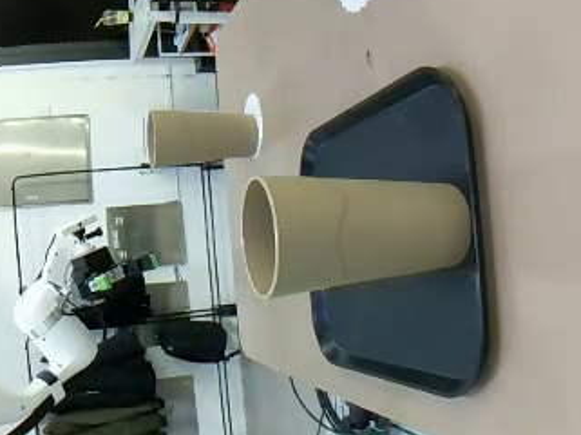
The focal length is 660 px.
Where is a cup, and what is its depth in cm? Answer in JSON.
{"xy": [315, 232], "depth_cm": 42.8}
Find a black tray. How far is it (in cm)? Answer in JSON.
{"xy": [415, 332], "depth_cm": 58.3}
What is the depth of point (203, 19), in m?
2.963
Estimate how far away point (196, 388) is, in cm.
432.4
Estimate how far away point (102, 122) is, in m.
4.048
